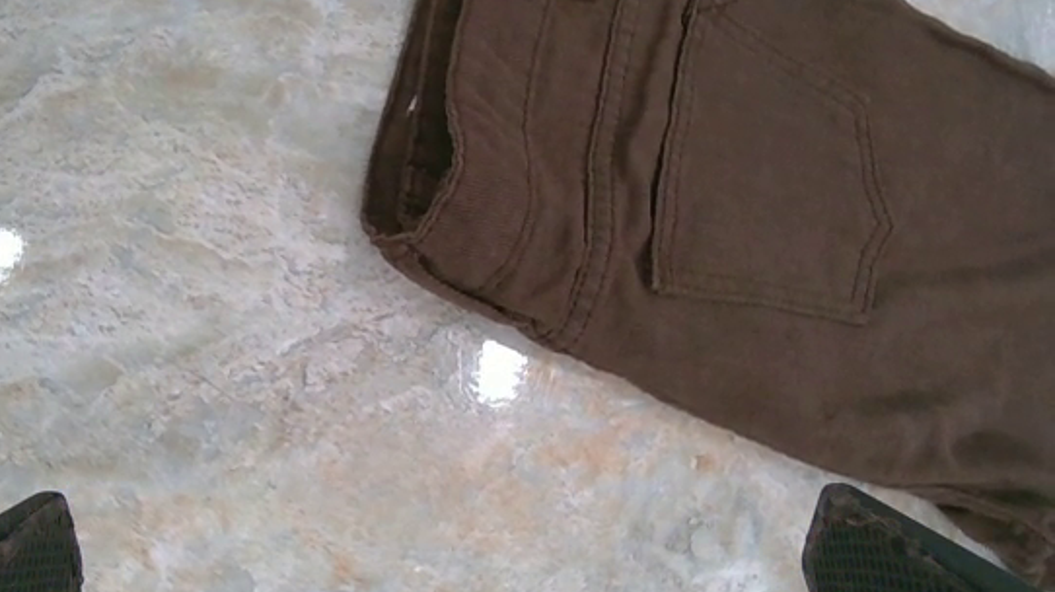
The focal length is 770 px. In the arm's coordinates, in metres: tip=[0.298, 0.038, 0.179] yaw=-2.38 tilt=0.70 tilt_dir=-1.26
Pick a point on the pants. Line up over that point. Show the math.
Pants: at (725, 166)
Spot straight below the gripper: (267, 442)
Error right in the image: about 0.176 m
Error up in the image: about 0.105 m
Image right, in the arm's axes = (cos(yaw), sin(yaw)) = (cos(-2.38), sin(-2.38)) = (-0.724, -0.690)
Image up, in the arm's axes = (-sin(yaw), cos(yaw)) = (0.690, -0.724)
Move = error right * image right + error up * image up = 0.176 * (-0.724, -0.690) + 0.105 * (0.690, -0.724) = (-0.055, -0.197) m
Target = tip + move = (0.298, 0.038) + (-0.055, -0.197) = (0.243, -0.159) m
Length of the move = sqrt((-0.055)^2 + (-0.197)^2) = 0.205 m
Already lined up (within 0.02 m)? 0.205 >= 0.02, so no
